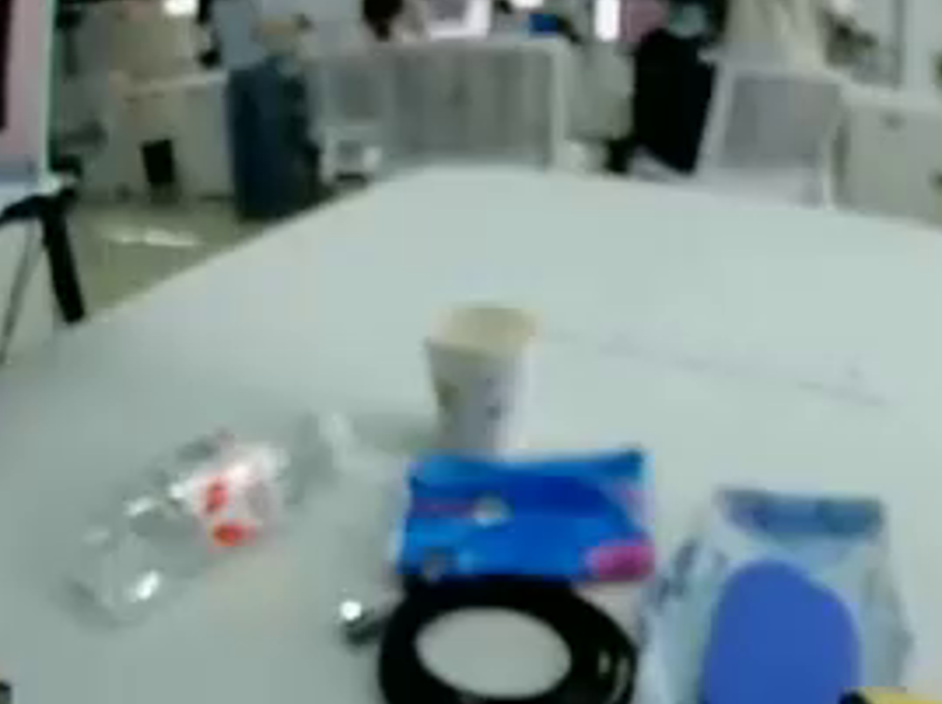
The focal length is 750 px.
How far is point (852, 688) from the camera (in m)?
0.259
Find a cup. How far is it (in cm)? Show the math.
Location: (481, 344)
Edges: (433, 370), (519, 388)
Apparent size = √((519 - 433)² + (388 - 370)²) = 88 px
True size ≈ 5.2 cm
Distance = focal length × true size / apparent size = 750 × 5.2 / 88 = 44.3 cm
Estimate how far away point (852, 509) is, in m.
0.343
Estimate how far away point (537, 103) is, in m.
1.633
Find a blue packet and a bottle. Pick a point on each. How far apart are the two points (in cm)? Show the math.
Blue packet: pixel (565, 520), depth ≈ 37.9 cm
Bottle: pixel (222, 492), depth ≈ 37.4 cm
Offset across the image ≈ 17.9 cm
Depth offset = 37.9 - 37.4 = 0.5 cm
Distance = √(offset across the image² + depth offset²) = √(17.9² + 0.5²) = 17.9 cm
